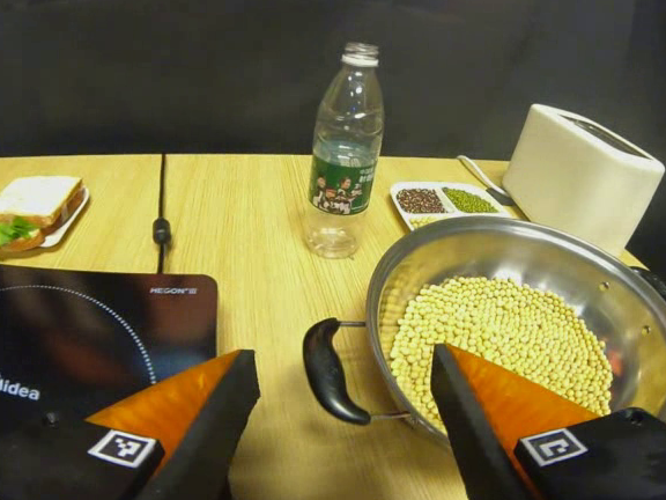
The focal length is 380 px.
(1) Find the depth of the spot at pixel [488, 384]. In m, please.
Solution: Maybe 0.118 m.
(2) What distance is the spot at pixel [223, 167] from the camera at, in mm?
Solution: It's 516 mm away.
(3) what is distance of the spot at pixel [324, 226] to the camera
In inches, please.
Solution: It's roughly 14.1 in from the lens.
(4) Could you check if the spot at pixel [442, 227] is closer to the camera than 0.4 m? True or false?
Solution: True
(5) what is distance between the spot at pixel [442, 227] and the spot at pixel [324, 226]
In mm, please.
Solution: I'd say 115 mm.
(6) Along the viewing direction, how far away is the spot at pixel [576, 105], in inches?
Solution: The camera is 27.0 in from the spot at pixel [576, 105].
